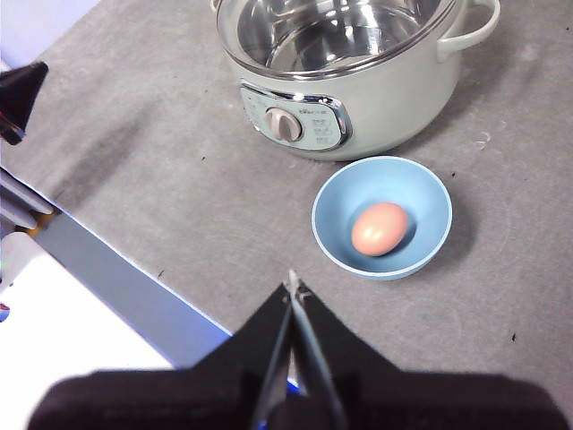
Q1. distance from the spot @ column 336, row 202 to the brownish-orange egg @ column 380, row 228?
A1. approximately 5.2 centimeters

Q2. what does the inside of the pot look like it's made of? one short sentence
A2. It looks like shiny stainless steel.

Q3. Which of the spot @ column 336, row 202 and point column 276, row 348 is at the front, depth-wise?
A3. point column 276, row 348

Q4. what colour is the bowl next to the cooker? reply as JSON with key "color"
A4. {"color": "light blue"}

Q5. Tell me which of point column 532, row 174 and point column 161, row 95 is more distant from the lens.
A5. point column 161, row 95

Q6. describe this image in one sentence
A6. A wrist-camera view of a grey surface with a light blue bowl holding an egg, next to a pale electric pot with a control knob, and dark gripper fingers at the bottom edge.

